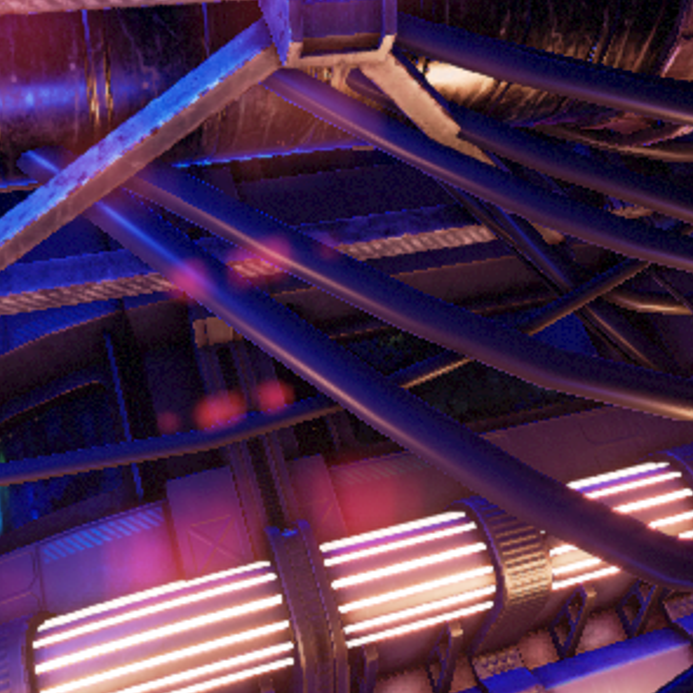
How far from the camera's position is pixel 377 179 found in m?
7.83

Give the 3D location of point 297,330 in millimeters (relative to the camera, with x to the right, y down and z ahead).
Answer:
(-217, -66, 3017)

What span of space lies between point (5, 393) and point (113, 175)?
444 centimetres

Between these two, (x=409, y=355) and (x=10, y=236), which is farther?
(x=409, y=355)

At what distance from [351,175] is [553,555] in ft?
13.5

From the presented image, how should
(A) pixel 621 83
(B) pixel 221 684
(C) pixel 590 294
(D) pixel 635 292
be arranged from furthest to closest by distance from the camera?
(B) pixel 221 684
(D) pixel 635 292
(C) pixel 590 294
(A) pixel 621 83

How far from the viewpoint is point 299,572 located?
519 cm

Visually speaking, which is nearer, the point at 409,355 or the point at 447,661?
the point at 447,661

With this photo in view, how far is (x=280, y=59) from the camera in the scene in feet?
8.45

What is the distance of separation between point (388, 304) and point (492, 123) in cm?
91

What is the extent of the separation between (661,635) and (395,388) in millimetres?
5007

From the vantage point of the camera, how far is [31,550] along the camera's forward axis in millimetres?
5545

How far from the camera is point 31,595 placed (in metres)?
5.43

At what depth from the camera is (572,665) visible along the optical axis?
6.43m

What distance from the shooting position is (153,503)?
5567 millimetres

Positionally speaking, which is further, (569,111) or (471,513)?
(471,513)

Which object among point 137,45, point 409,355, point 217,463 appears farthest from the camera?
point 409,355

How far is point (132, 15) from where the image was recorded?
2912mm

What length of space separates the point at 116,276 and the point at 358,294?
4.58ft

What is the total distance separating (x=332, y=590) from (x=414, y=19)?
11.9 ft

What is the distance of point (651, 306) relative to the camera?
4702 mm

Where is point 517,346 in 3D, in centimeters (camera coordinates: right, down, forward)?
(74, 0, 352)

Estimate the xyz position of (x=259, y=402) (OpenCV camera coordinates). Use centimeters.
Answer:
(-74, 46, 606)
